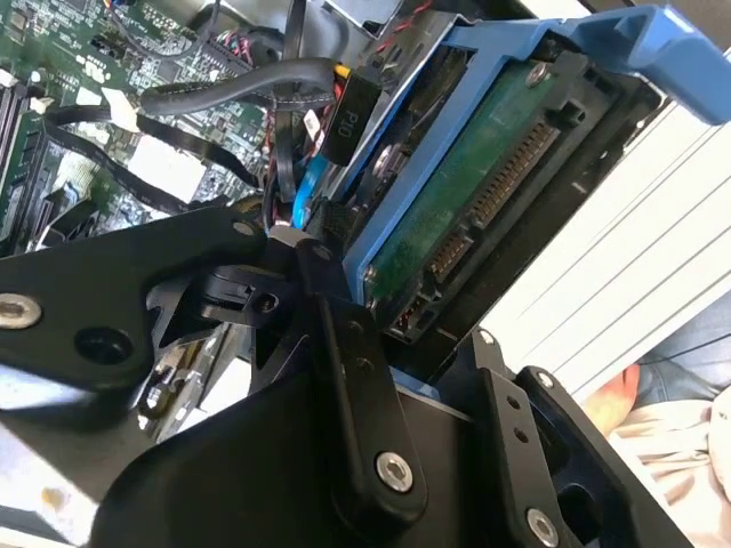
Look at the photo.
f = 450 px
- how far away is the spot at pixel (300, 411) from the camera in this shot
Answer in mm.
- Looks like 75 millimetres.
- Straight-line distance, the spot at pixel (299, 418) to the spot at pixel (681, 22)? Answer in mm.
- 88 millimetres or so.
- I'd like the distance from the camera to the spot at pixel (256, 75). Answer in mm.
- The spot at pixel (256, 75) sits about 113 millimetres away.
- Is the spot at pixel (454, 440) further back in the scene than the spot at pixel (634, 240)? True or false?
- false
- The spot at pixel (299, 418) — depth? Answer in mm.
- About 73 millimetres.
- Camera distance of the spot at pixel (681, 22)? Answer in mm.
- Estimated at 72 millimetres.
- Tell me the distance between the camera and the spot at pixel (594, 146). Answer in mm.
- Looks like 87 millimetres.
- What's the as-the-crow-flies distance from the spot at pixel (634, 240) to the spot at pixel (594, 146)? Answer in mm.
- 337 millimetres or so.
